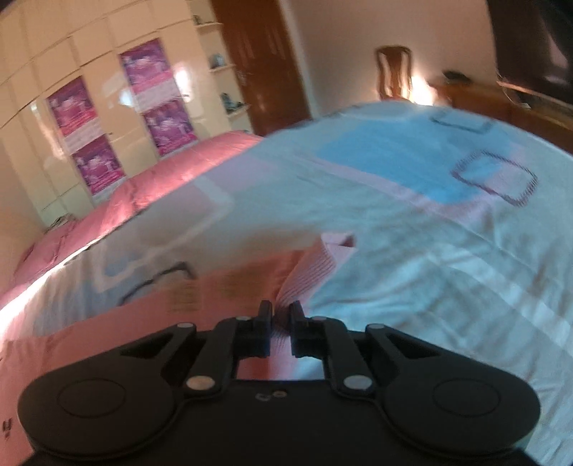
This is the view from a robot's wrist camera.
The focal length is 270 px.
<question>which of the surface at [314, 37] and the surface at [492, 261] does the camera see from farther away
Reply in plain English.</question>
<answer>In this photo, of the surface at [314, 37] and the surface at [492, 261], the more distant one is the surface at [314, 37].</answer>
<question>Depth reading at the surface at [326, 183]? Measure in cm. Reply in plain English.</question>
<answer>The camera sees the surface at [326, 183] at a depth of 32.4 centimeters.</answer>
<question>Is the surface at [184, 270] farther from the camera than the surface at [275, 136]? Write 1 for yes and 0 for no.</question>
<answer>0</answer>
<question>Report the depth value at the surface at [118, 49]. Measure in cm. Reply in plain English.</question>
<answer>The surface at [118, 49] has a depth from the camera of 151.7 centimeters.</answer>
<question>In this photo, does the surface at [369, 199] lie less than 60 centimeters from the point the shot was taken from? Write 1 for yes and 0 for no.</question>
<answer>1</answer>
<question>how far the surface at [369, 199] from the surface at [184, 270]
Measure in cm. Reply in plain English.</question>
<answer>The actual distance between the surface at [369, 199] and the surface at [184, 270] is close to 21.4 centimeters.</answer>
